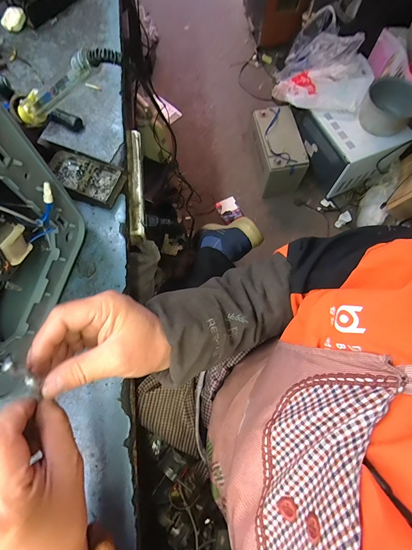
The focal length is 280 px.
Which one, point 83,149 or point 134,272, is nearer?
point 83,149

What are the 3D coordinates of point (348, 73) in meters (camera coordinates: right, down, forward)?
(0.714, -1.008, 1.405)

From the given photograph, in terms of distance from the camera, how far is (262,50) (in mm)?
1881

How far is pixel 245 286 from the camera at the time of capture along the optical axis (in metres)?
0.344

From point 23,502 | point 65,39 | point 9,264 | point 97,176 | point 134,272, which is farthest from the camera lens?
point 134,272

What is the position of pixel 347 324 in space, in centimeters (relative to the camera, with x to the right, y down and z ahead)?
(11.1, 3.9, 22.1)

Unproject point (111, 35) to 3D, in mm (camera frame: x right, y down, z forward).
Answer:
(-192, -487, 572)

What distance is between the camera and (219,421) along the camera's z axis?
35.4 cm

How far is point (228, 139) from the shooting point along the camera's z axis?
1.478 meters

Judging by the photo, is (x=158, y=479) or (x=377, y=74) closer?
(x=158, y=479)

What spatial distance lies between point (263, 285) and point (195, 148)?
134.9 cm

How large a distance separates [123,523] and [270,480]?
20.3 cm

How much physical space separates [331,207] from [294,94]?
21.45 inches

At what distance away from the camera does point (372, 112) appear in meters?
1.233

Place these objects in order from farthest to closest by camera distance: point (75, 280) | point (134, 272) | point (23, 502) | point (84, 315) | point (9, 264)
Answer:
point (134, 272) → point (75, 280) → point (9, 264) → point (84, 315) → point (23, 502)

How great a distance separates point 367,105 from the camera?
1214mm

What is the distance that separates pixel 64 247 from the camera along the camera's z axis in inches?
15.32

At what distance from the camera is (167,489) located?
1045 mm

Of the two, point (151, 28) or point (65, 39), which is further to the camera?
point (151, 28)

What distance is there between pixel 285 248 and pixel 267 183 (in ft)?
3.342

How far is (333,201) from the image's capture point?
1.387 m

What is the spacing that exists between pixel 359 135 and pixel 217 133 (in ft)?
2.277

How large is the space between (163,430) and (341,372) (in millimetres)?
410
